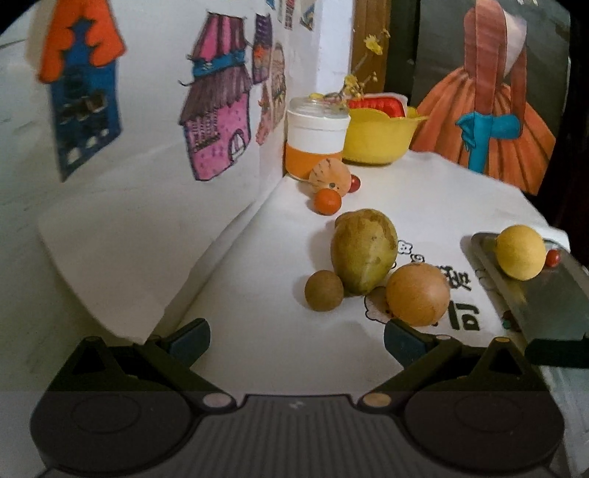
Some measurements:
1. Distance of point x=407, y=274 from the lens?
~17.4 centimetres
2. At what distance from the camera does point x=273, y=261 appear?
~22.8 centimetres
3. How far would I have to move to get from point x=494, y=242 to point x=407, y=274 in a straight line?
~17.9 centimetres
4. How far off is point x=494, y=242 from whoever took this picture?
~25.9 centimetres
